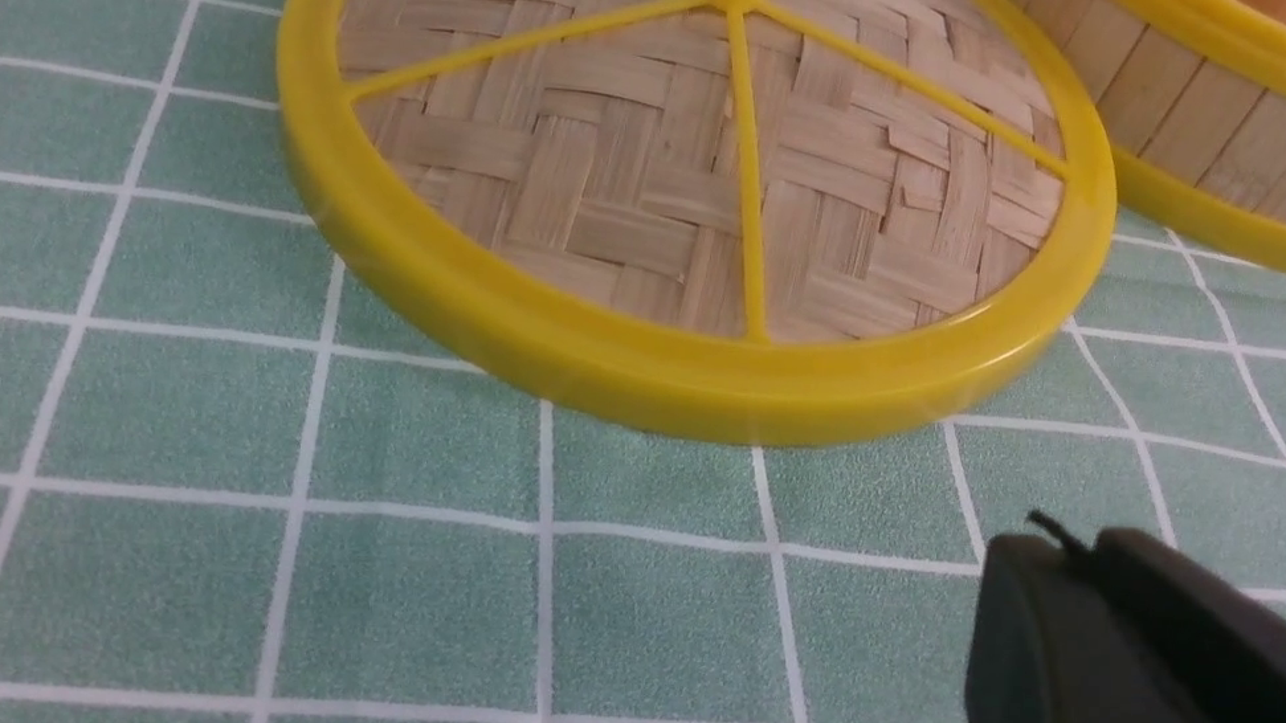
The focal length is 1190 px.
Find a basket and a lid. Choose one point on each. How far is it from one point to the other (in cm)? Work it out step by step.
Basket: at (1281, 137), depth ≈ 33.0 cm
Lid: at (734, 163), depth ≈ 27.0 cm
Gap in the image plane ≈ 15.7 cm
Depth gap = 33.0 − 27.0 = 6.0 cm
Straight-line distance = √(gap in the image plane² + depth gap²) = √(15.7² + 6.0²) = 16.8 cm
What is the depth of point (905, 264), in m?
0.269
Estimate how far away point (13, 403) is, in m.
0.219
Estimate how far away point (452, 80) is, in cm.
27.5
